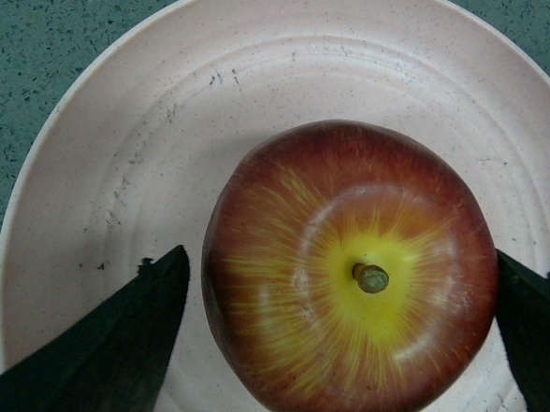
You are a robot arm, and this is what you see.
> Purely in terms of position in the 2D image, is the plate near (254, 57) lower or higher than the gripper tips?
Higher.
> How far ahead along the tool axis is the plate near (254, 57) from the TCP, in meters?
0.084 m.
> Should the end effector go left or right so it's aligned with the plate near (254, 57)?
Left.
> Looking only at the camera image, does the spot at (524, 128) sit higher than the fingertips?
Yes.
